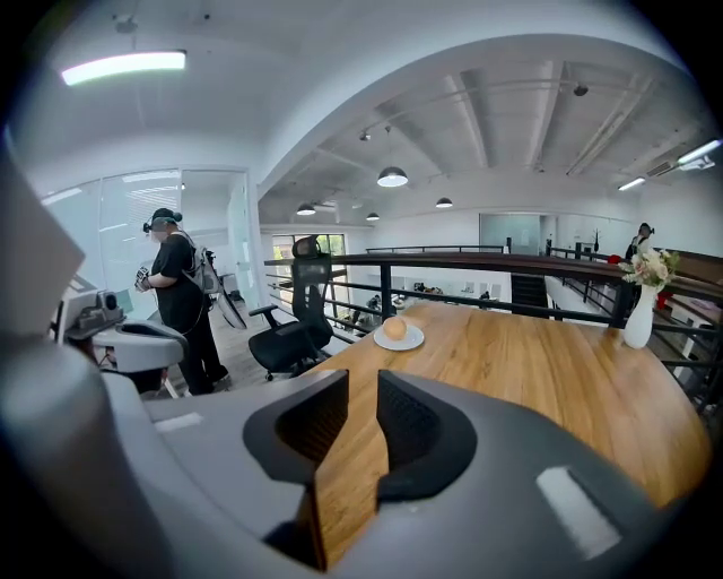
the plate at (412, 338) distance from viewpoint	0.5 meters
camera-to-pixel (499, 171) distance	3.9 meters
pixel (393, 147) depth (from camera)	3.7 meters
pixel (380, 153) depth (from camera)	3.9 meters
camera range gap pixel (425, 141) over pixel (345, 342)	1.9 meters
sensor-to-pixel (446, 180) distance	5.2 meters
